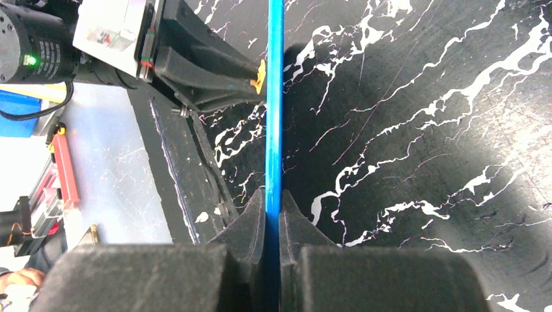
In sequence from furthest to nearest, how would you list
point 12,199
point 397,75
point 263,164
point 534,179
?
point 12,199 → point 263,164 → point 397,75 → point 534,179

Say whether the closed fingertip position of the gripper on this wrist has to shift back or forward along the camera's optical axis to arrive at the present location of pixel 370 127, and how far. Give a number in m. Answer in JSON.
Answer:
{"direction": "forward", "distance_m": 0.109}

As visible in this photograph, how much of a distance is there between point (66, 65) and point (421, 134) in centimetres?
29.5

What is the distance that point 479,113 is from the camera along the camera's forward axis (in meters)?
0.208

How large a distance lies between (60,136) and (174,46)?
703 millimetres

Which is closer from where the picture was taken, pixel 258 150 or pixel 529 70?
pixel 529 70

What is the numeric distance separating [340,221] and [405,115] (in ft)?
0.377

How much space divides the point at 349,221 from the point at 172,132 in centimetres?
31.6

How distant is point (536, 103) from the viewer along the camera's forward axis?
189mm

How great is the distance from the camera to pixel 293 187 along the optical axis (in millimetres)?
308

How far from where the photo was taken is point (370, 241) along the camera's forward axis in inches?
10.05

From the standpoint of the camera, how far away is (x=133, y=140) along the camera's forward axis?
1.729 ft

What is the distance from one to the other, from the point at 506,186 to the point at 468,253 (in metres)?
0.056

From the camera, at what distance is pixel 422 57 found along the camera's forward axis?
0.762 ft

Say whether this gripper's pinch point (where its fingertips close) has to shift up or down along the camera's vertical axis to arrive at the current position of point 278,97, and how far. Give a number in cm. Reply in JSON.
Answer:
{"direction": "up", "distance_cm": 4.3}

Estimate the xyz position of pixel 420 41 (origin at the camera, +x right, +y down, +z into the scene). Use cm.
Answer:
(12.0, -9.8, 23.3)

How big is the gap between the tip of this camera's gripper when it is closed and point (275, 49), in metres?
0.072

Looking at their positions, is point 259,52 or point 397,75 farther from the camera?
point 259,52

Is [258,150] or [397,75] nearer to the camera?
[397,75]

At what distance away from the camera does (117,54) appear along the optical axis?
0.200 meters

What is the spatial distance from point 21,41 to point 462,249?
1.143ft

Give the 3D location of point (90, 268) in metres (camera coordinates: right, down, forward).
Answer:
(-0.022, 0.013, 0.033)

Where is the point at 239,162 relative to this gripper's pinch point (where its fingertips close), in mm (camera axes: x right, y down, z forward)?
(-38, -13, 208)

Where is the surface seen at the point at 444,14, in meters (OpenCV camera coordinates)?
(0.135, -0.115, 0.223)

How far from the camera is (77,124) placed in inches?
28.05

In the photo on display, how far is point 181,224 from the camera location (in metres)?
0.428

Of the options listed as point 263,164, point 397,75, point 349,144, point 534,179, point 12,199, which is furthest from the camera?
point 12,199
